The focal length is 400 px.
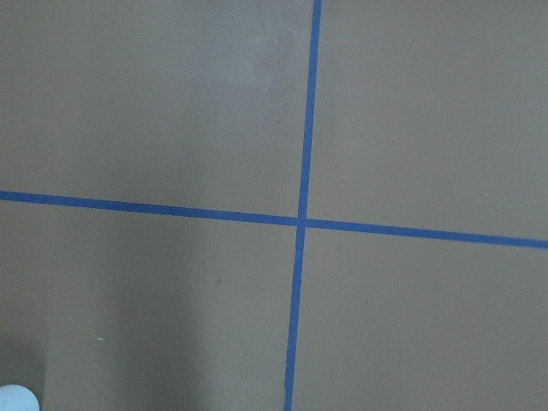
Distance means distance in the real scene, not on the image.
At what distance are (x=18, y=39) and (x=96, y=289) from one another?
0.988 feet

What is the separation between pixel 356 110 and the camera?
49.5cm

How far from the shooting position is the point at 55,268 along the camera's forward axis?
0.429 meters

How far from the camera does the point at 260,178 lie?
469 mm

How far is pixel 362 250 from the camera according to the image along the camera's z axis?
475mm

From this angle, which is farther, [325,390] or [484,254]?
[484,254]

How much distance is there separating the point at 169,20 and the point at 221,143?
0.536ft

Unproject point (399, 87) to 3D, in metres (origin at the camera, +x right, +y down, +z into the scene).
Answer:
(0.160, -0.149, 0.506)

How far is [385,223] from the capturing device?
1.582 feet

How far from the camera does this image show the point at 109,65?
46.2cm

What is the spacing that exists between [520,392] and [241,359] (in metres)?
0.344

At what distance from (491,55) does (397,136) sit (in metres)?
0.180

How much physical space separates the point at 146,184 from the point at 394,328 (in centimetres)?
33.5

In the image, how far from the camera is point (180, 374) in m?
0.432

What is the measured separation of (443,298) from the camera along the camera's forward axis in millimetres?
481

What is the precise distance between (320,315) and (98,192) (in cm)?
29.0

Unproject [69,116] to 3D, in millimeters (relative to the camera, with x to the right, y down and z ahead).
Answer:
(-233, -99, 449)

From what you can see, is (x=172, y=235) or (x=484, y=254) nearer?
(x=172, y=235)

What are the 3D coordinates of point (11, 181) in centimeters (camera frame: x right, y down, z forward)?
(-28.9, -2.5, 43.4)

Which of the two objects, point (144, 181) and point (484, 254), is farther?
point (484, 254)

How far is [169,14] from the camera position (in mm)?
478
